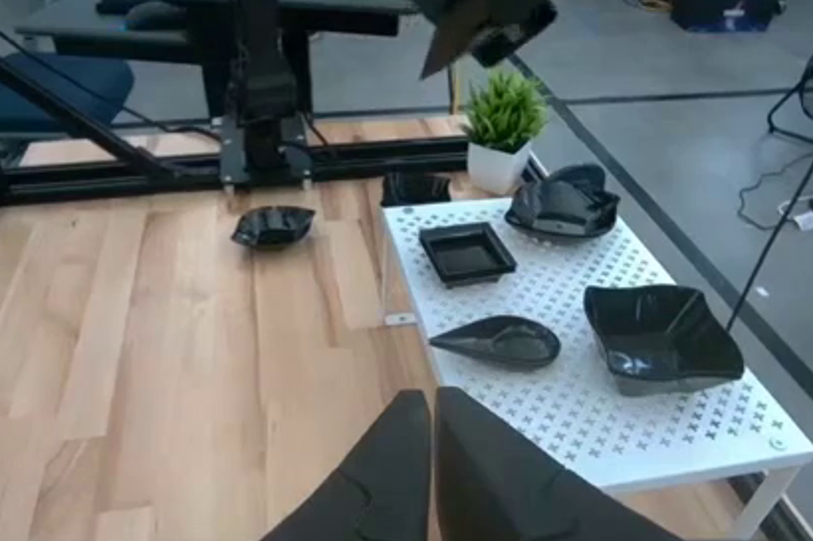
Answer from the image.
I'm wondering whether the small green plant is less wide than 6 centimetres. (yes/no)
no

Can you tell how far the small green plant is from the camera? A rough figure will do. Don't use digits.
eighty-one centimetres

